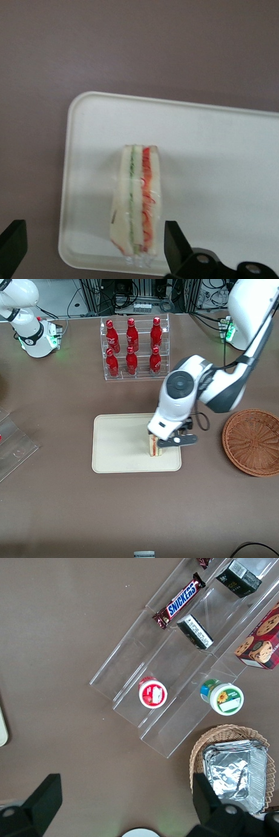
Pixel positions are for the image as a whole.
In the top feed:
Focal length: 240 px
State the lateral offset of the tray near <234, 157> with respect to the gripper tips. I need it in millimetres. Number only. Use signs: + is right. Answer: 189
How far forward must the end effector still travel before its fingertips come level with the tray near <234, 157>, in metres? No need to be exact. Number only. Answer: 0.18
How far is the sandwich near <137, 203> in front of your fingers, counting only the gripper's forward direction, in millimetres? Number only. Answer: 113
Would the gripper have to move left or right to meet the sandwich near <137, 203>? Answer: right
